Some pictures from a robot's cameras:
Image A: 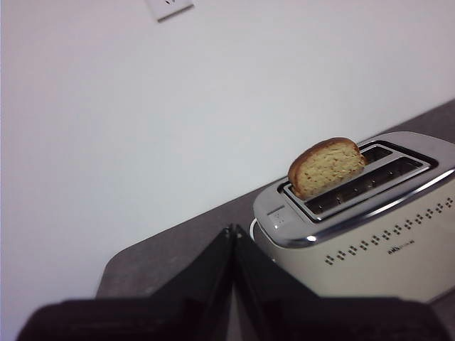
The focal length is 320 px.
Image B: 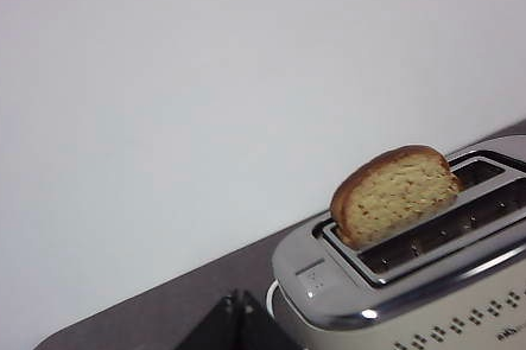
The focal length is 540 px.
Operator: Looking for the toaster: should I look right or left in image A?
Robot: right
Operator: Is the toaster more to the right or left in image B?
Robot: right
